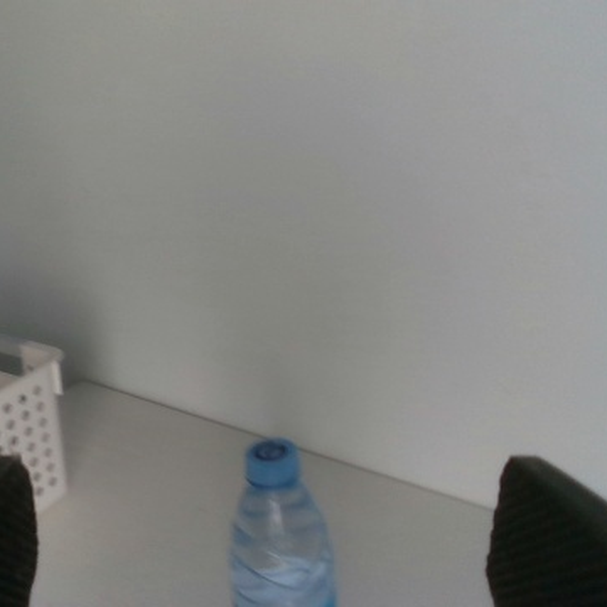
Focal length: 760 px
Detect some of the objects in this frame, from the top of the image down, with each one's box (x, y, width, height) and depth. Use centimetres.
1. clear plastic water bottle: [231, 438, 106, 169], 42.9 cm
2. blue object: [246, 438, 54, 51], 42.1 cm

